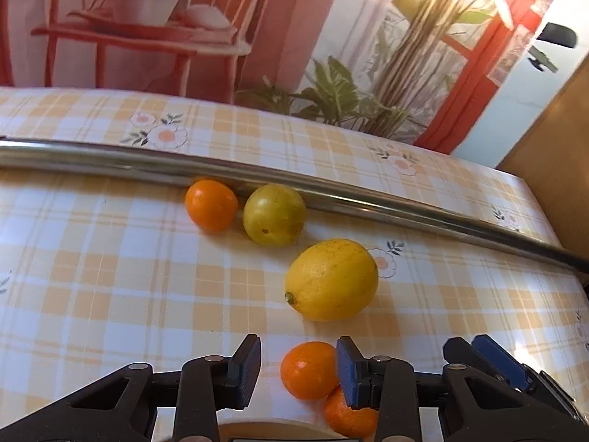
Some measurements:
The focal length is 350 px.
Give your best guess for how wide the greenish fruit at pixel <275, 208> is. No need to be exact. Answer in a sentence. Measured across, the greenish fruit at pixel <275, 208> comes to 0.04 metres.
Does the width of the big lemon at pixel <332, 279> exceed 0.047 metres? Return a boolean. True
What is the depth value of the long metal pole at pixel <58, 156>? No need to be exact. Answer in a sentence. Measured from the camera, the long metal pole at pixel <58, 156> is 0.22 metres away.
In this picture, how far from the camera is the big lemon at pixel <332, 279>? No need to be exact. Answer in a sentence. The big lemon at pixel <332, 279> is at a depth of 0.21 metres.
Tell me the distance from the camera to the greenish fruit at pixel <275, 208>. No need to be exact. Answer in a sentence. Relative to the camera, the greenish fruit at pixel <275, 208> sits at a depth of 0.23 metres.
